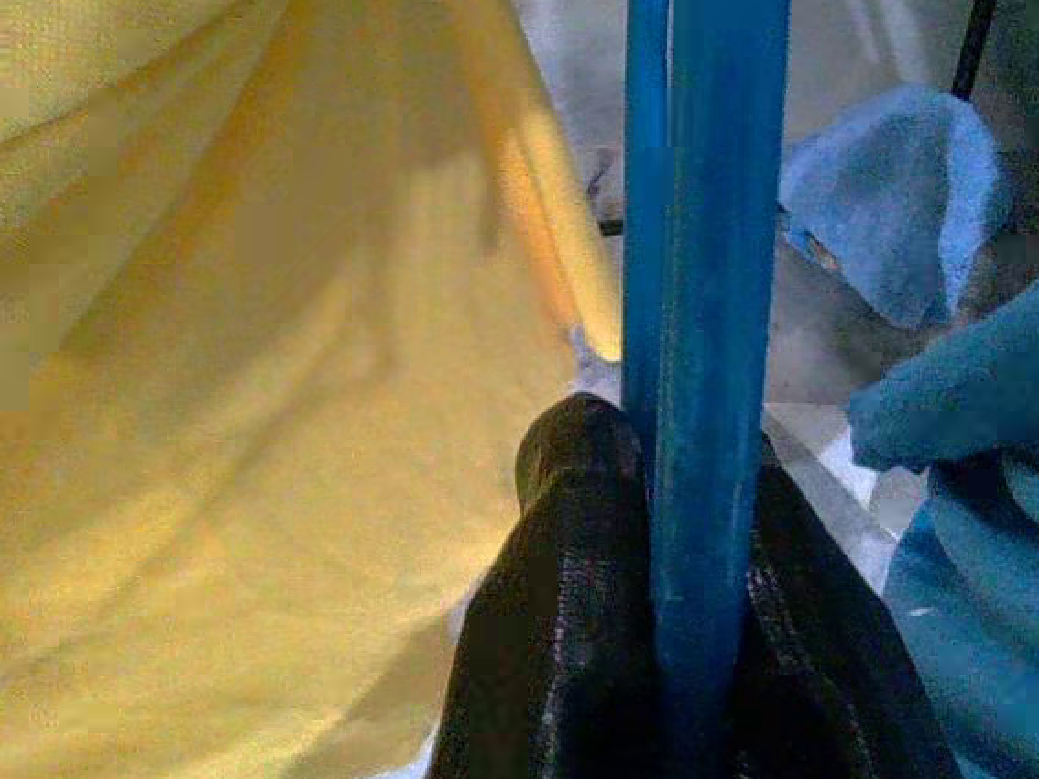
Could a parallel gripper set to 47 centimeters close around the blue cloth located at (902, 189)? yes
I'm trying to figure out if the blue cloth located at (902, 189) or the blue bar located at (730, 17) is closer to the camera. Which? the blue bar
